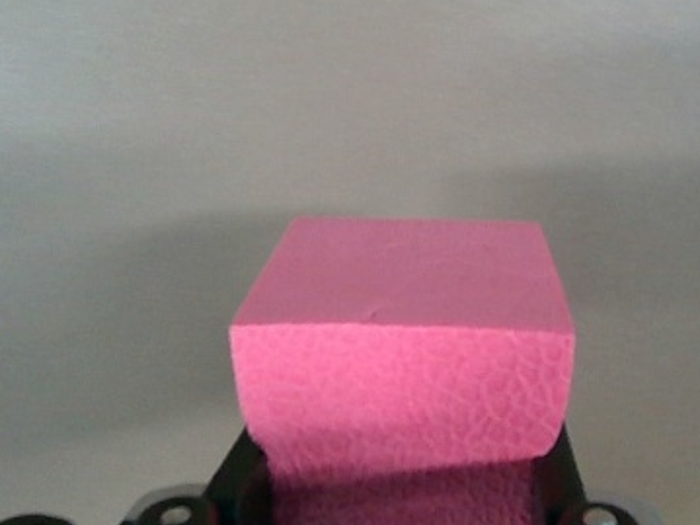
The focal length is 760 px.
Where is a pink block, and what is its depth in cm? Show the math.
Pixel: (402, 348)
Endpoints: (243, 411), (565, 415)
Size in pixels = sqrt((565 - 243)^2 + (415 - 411)^2) = 322 px
Actual size ≈ 5.7 cm
Depth = focal length * actual size / size in pixels = 760 * 5.7 / 322 = 13.5 cm
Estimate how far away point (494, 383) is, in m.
0.130
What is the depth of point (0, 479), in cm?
30.3
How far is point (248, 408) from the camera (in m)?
0.133
